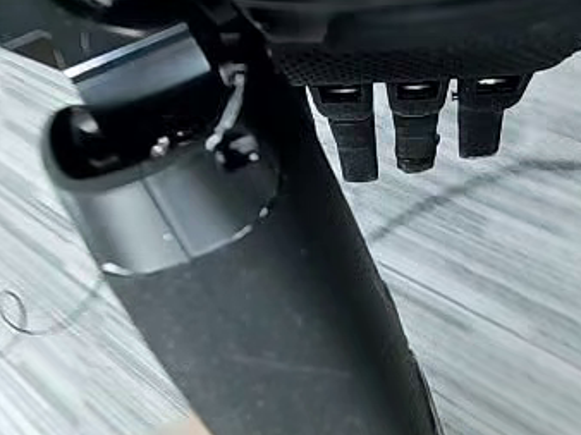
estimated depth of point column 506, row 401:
61.8 centimeters.
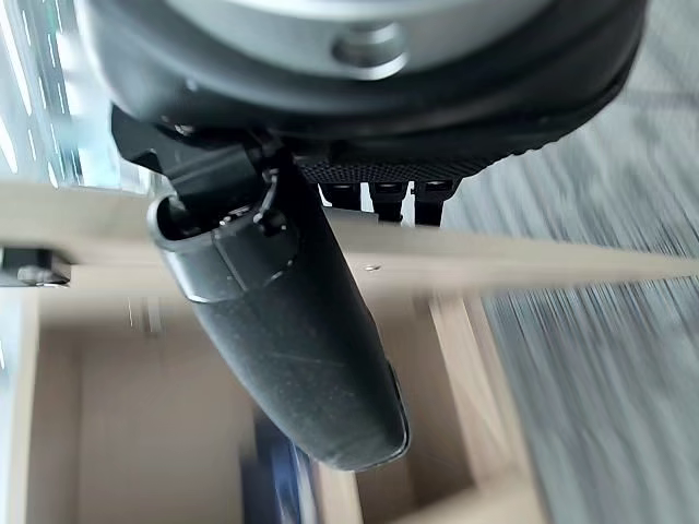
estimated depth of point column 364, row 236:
12.4 centimeters.
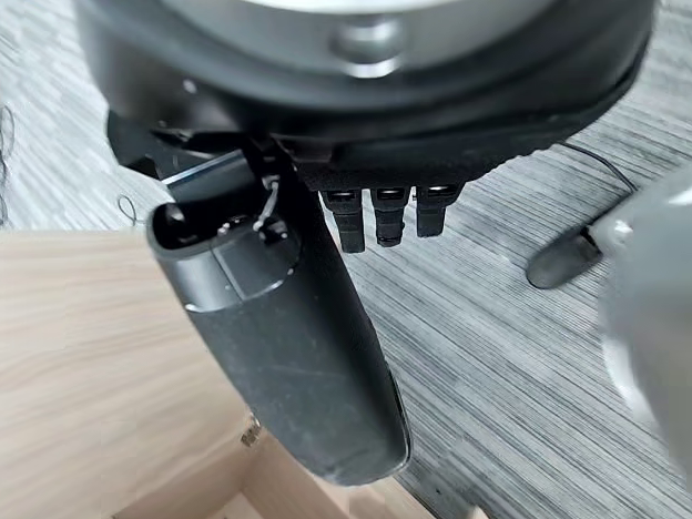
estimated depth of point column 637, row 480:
50.9 centimeters.
